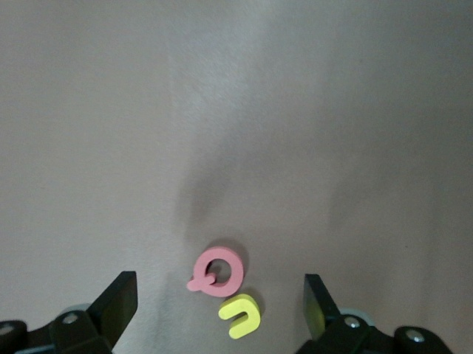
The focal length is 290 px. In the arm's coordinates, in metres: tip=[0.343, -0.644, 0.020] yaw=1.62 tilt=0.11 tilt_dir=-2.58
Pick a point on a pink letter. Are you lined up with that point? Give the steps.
Pink letter: at (202, 282)
Going straight down, the gripper lands at: (225, 273)
Gap right in the picture: about -0.014 m
Gap up in the picture: about -0.003 m
Picture right, in the arm's axes = (cos(yaw), sin(yaw)) = (cos(1.62), sin(1.62)) = (-0.049, 0.999)
Picture up, in the arm's axes = (-sin(yaw), cos(yaw)) = (-0.999, -0.049)
Move = gap right * picture right + gap up * picture up = -0.014 * (-0.049, 0.999) + (-0.003) * (-0.999, -0.049) = (0.004, -0.014) m
New position = tip + move = (0.343, -0.644) + (0.004, -0.014) = (0.347, -0.658) m
Length of the move = sqrt(0.004^2 + (-0.014)^2) = 0.015 m
Lined up (within 0.02 m)? 0.015 < 0.02, so yes
